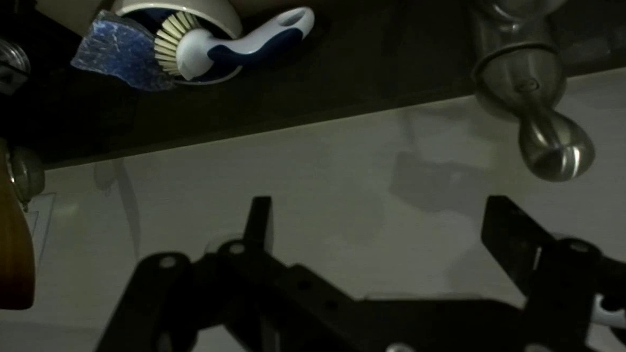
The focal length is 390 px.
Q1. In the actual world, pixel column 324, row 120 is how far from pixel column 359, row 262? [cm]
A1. 14.9 centimetres

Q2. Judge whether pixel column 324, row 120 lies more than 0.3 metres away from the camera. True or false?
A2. true

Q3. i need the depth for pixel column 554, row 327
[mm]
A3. 76 millimetres

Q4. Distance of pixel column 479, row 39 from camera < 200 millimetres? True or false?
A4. false

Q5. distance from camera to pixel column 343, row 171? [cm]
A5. 39.4 centimetres

